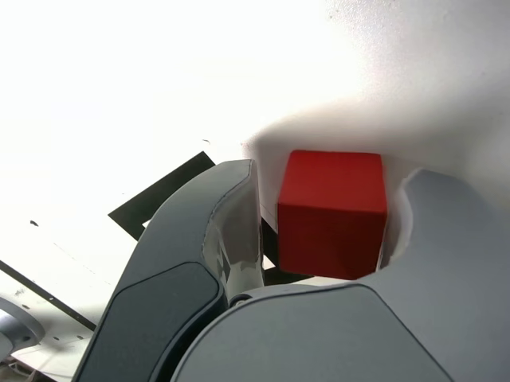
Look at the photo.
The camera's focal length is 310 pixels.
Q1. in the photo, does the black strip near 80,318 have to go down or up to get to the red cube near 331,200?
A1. up

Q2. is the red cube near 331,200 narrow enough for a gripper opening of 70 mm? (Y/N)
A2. Y

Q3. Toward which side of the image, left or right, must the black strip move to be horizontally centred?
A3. right

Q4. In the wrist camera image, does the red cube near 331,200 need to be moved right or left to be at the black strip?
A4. left

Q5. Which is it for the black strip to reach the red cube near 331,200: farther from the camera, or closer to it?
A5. closer

